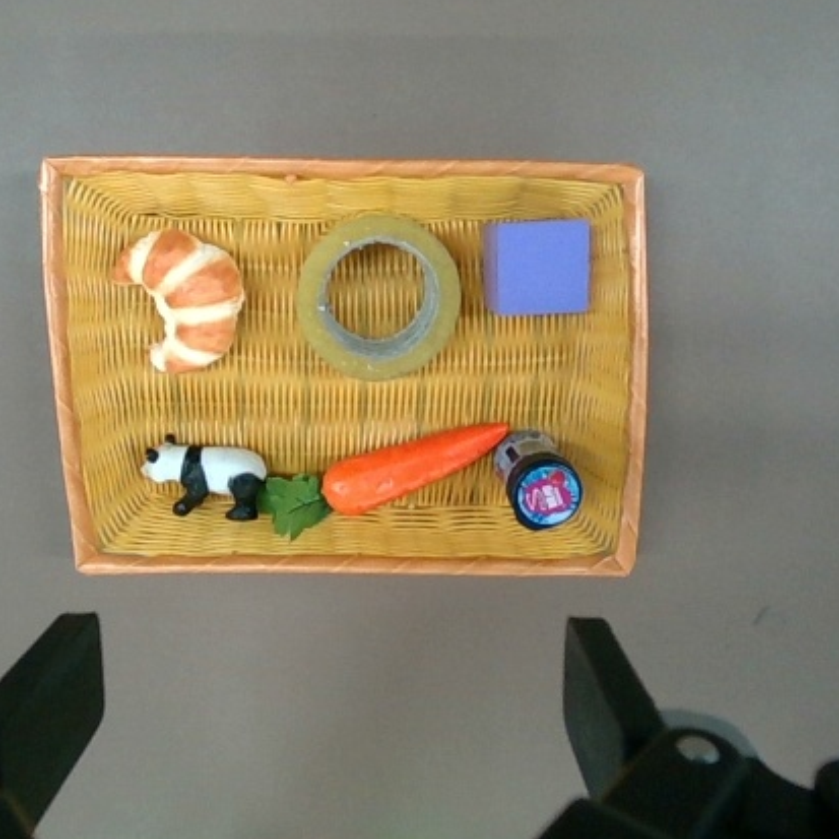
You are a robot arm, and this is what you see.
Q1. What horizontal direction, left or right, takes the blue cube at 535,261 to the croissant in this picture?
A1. left

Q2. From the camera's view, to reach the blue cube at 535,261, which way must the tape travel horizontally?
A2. right

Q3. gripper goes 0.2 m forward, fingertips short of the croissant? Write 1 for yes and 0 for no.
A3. 1

